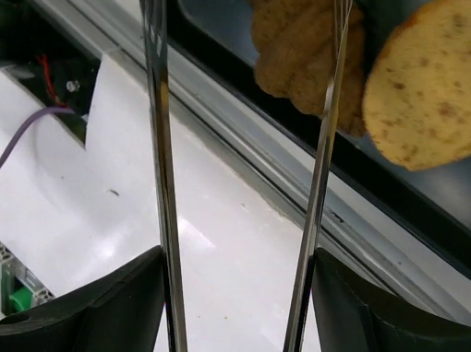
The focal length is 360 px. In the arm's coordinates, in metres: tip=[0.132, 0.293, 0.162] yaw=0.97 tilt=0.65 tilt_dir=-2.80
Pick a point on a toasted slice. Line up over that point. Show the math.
Toasted slice: pixel (452, 89)
Spot straight below the gripper: (347, 154)
Offset right in the image ≈ 0.055 m
Offset up in the image ≈ 0.051 m
Image right, in the arm's axes = (cos(yaw), sin(yaw)) = (cos(0.97), sin(0.97)) = (0.565, 0.825)
Image up, in the arm's axes = (-sin(yaw), cos(yaw)) = (-0.825, 0.565)
Move = offset right * image right + offset up * image up = 0.055 * (0.565, 0.825) + 0.051 * (-0.825, 0.565) = (-0.011, 0.074) m
Target = tip + move = (0.132, 0.293) + (-0.011, 0.074) = (0.121, 0.367) m
Length of the move = sqrt((-0.011)^2 + 0.074^2) = 0.075 m
Lined up already (within 0.02 m)? 0.075 >= 0.02, so no
